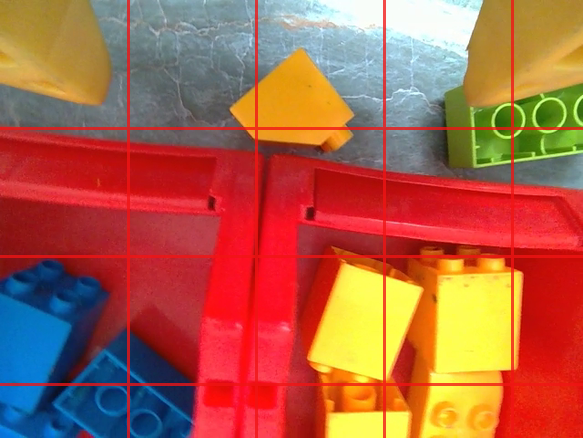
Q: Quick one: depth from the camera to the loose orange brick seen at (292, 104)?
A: 11.8 centimeters
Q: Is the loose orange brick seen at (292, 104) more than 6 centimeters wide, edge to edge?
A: no
